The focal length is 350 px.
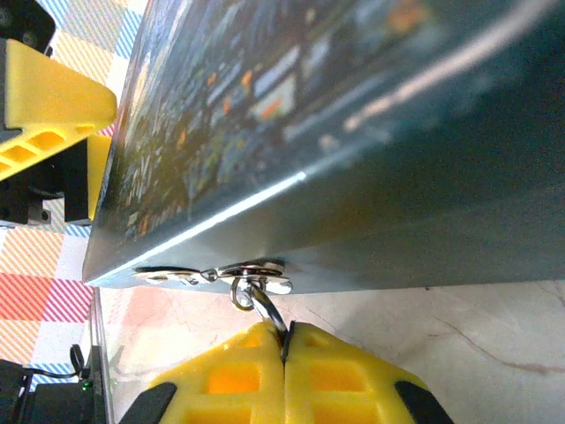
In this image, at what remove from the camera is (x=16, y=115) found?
120 millimetres

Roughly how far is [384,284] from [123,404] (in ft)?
1.082

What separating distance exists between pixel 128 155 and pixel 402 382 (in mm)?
100

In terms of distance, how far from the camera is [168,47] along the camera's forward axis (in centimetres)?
10.0

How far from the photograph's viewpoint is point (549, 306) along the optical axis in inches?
2.78

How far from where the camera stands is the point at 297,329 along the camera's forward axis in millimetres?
85

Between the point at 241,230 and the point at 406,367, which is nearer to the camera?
the point at 241,230

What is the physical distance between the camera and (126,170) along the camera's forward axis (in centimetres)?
11.0

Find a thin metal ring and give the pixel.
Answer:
(262,307)

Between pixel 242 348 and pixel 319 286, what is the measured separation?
0.038 m

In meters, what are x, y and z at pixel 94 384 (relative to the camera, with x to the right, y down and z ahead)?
(-0.224, 0.209, 0.418)

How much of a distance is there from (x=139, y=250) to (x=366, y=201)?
0.191 feet

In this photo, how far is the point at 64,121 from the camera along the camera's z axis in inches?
5.13

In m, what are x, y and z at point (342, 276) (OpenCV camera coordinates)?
(0.016, 0.016, 0.089)

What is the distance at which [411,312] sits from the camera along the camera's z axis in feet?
0.317

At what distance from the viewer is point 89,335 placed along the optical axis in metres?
0.606

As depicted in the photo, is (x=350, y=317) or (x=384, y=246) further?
(x=350, y=317)

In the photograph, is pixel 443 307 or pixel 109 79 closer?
pixel 443 307
